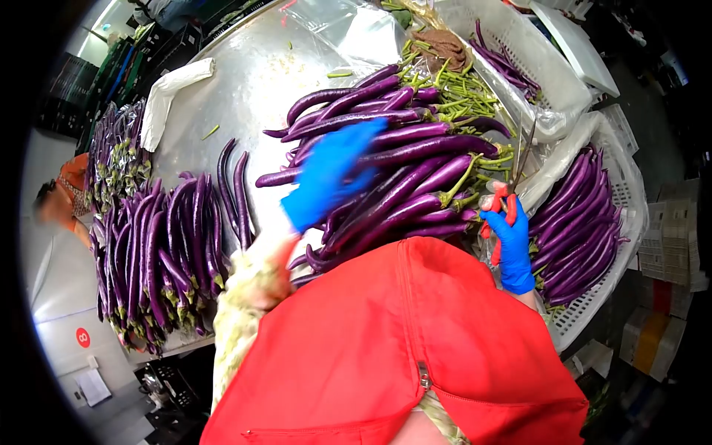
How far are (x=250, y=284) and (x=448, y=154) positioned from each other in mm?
366

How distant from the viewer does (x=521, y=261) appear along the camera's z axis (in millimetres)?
269

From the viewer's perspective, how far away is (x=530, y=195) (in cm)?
36.5

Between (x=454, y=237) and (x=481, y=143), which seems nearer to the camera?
(x=481, y=143)

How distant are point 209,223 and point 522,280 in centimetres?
70.0

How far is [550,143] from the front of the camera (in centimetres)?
46.4

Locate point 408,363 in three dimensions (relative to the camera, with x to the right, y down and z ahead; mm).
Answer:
(32, 109, 150)

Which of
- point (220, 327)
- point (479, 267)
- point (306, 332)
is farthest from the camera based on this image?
point (479, 267)

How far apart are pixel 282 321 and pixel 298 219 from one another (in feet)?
0.43

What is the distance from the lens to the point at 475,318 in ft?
0.63

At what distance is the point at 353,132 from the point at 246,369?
31.1 centimetres

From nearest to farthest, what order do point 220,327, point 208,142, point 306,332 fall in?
1. point 306,332
2. point 220,327
3. point 208,142

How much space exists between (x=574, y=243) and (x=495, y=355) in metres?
0.51

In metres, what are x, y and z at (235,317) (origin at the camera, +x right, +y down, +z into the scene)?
(-0.175, 0.127, 0.247)

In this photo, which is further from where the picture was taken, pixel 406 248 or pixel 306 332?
pixel 406 248

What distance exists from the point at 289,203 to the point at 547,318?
45.1 cm

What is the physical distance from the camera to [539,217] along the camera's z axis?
1.454 feet

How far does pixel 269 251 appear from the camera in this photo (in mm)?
281

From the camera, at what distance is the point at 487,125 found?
0.46 meters

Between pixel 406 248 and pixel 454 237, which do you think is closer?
pixel 406 248

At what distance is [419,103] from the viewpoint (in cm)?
41.9

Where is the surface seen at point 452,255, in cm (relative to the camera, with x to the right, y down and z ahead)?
(12.9, 5.1, 32.6)

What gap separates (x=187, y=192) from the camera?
467 mm
